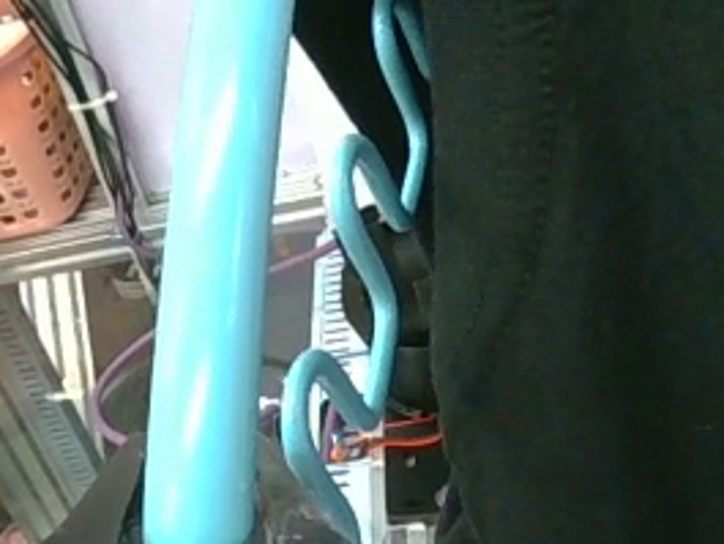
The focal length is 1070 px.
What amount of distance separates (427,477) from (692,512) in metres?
0.417

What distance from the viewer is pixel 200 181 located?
0.116 metres

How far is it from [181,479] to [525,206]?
0.322 feet

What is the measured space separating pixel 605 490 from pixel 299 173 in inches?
28.45

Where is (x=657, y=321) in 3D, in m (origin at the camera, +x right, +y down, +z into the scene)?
(0.050, 0.009, 0.194)

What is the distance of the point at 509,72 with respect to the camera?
180mm

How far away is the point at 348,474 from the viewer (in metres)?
0.629

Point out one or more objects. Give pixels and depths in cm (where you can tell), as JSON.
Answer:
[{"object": "t-shirt", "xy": [629, 192], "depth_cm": 19.0}, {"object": "hanger", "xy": [222, 329]}]

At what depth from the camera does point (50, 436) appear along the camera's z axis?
1.161 m

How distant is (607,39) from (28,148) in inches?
30.07

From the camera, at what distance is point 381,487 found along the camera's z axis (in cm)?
61.5

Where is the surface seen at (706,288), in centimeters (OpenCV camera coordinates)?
(5.8, 0.3, 19.3)

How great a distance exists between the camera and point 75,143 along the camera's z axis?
92.9 centimetres

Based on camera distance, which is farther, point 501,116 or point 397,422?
point 397,422

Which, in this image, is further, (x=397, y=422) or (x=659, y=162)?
(x=397, y=422)

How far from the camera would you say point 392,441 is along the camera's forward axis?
631mm

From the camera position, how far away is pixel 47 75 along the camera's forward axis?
0.879m
